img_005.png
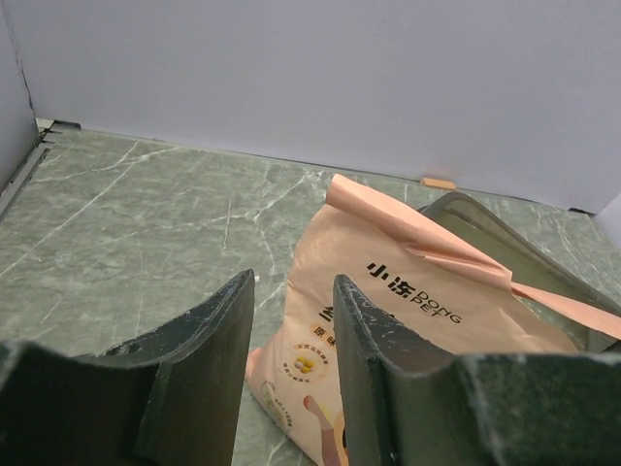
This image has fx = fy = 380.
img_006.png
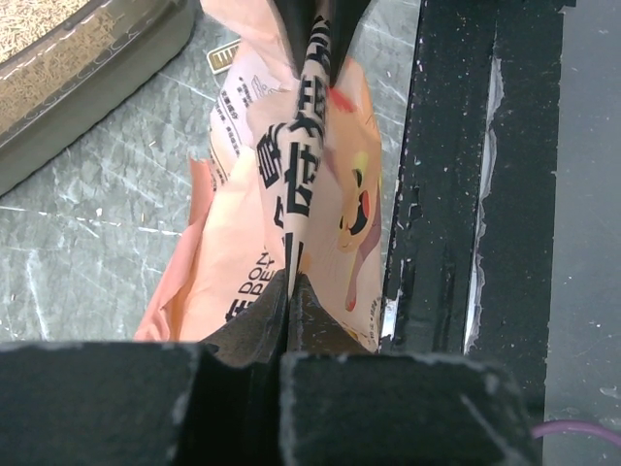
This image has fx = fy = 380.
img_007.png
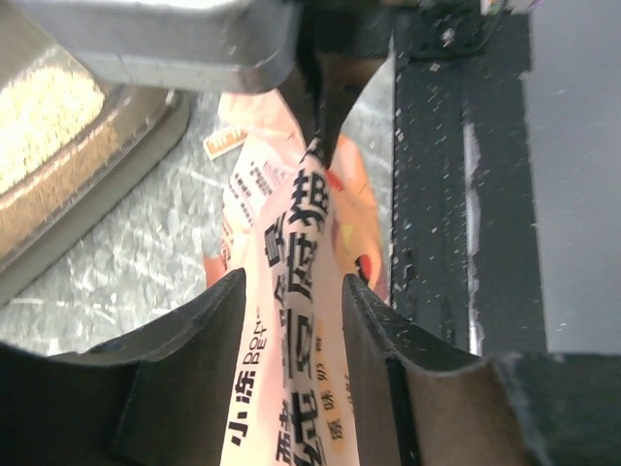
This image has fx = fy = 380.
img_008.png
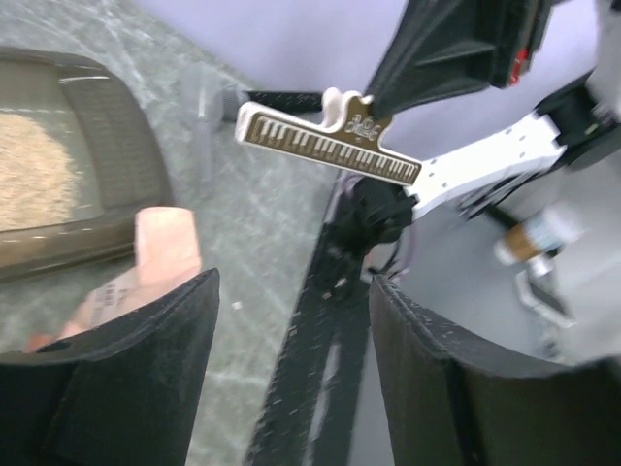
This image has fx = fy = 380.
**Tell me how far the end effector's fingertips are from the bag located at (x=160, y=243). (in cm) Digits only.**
18.4

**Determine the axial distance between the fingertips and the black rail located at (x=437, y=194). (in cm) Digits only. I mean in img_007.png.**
16.0

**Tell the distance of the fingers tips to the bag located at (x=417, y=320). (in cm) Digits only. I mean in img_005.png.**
13.0

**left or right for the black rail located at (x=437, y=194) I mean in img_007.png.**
right

